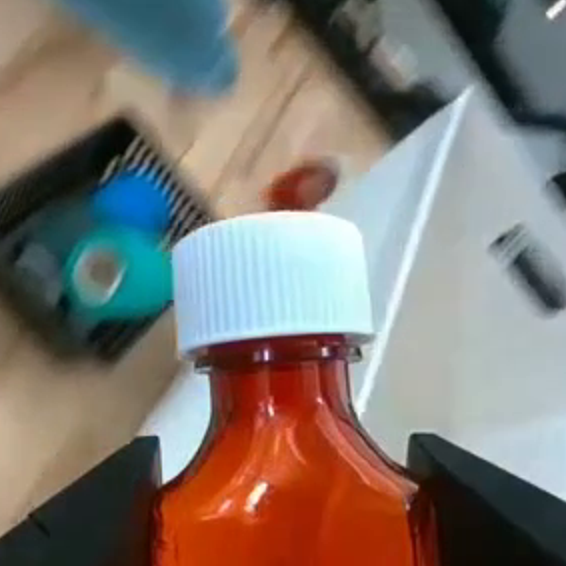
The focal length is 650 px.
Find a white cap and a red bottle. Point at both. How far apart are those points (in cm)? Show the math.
White cap: pixel (269, 267), depth ≈ 8.8 cm
Red bottle: pixel (295, 519), depth ≈ 8.2 cm
Gap in the image plane ≈ 3.3 cm
Depth gap = 8.8 − 8.2 = 0.6 cm
Straight-line distance = √(gap in the image plane² + depth gap²) = √(3.3² + 0.6²) = 3.4 cm
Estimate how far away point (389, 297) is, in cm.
27.6
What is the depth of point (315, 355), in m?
0.090
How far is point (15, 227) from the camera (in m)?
0.373
